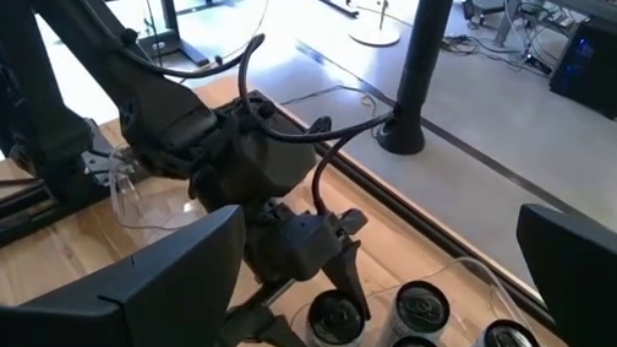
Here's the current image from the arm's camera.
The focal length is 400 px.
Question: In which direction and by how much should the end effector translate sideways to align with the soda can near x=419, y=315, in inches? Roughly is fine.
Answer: 2in right.

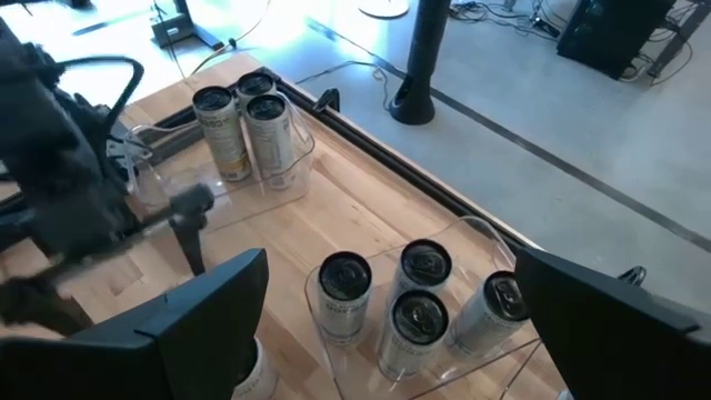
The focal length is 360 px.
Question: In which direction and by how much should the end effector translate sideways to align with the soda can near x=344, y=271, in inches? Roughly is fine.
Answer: 1in left.

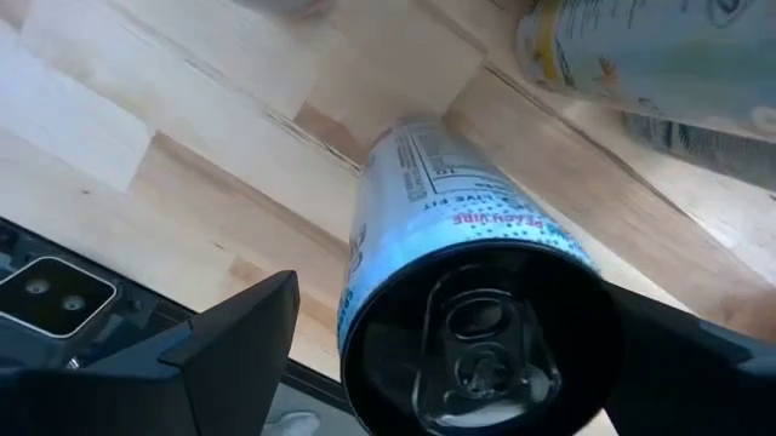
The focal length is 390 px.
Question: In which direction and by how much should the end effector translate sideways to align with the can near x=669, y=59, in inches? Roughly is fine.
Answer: 2in right.

